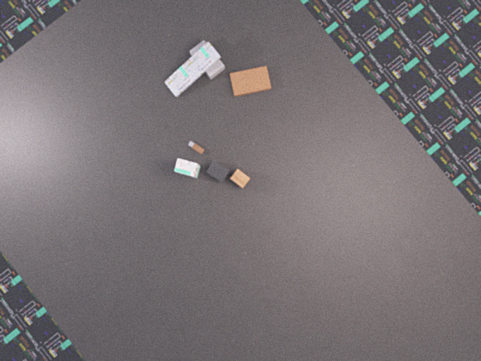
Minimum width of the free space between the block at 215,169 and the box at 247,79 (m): 0.185
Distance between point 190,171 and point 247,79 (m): 0.298
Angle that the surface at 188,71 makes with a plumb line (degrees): 75
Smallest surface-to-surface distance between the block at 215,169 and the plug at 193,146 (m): 0.038
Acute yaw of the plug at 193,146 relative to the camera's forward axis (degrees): 56
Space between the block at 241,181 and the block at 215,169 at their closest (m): 0.013
